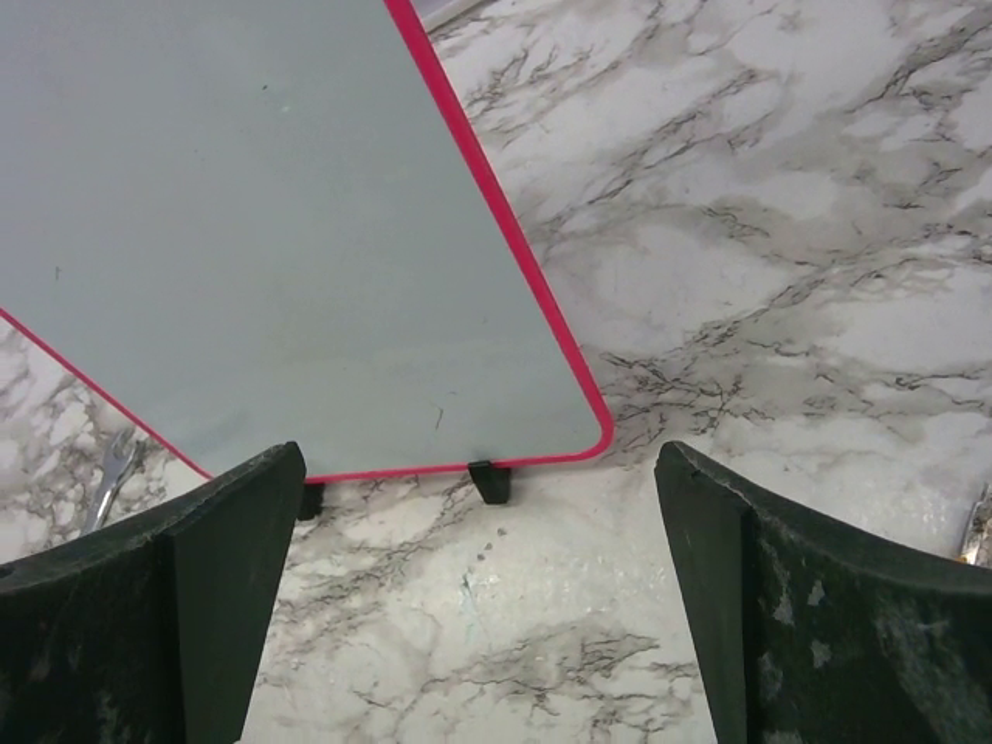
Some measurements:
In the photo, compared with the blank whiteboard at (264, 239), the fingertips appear lower.
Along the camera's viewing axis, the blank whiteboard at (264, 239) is 24.9 cm out.
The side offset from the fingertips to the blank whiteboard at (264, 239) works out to 9.1 cm left.
